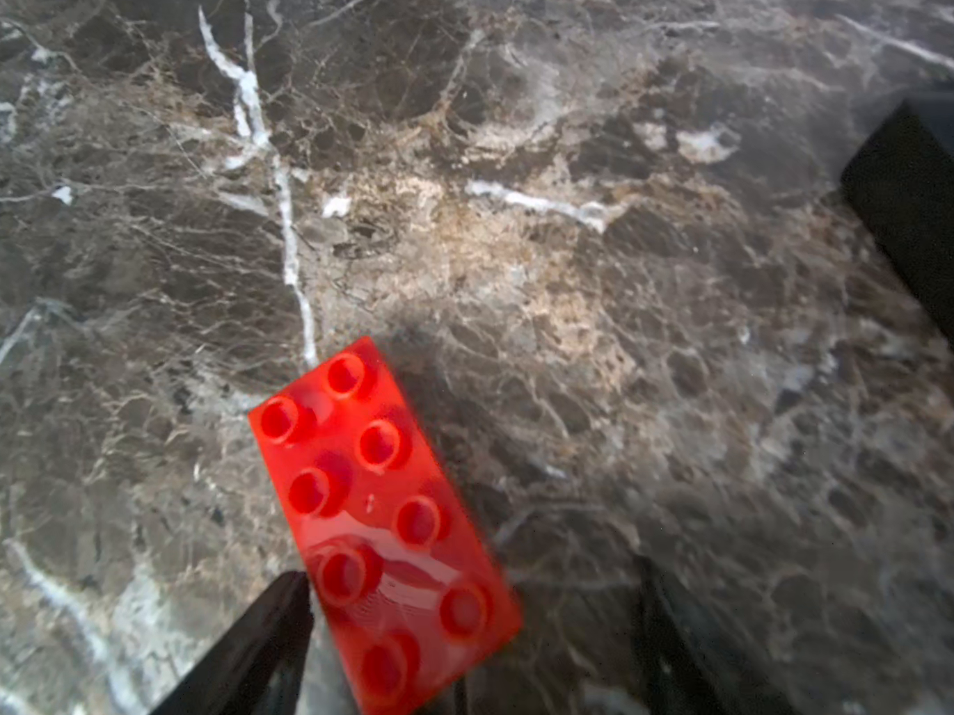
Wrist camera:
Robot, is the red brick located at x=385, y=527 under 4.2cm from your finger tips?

yes

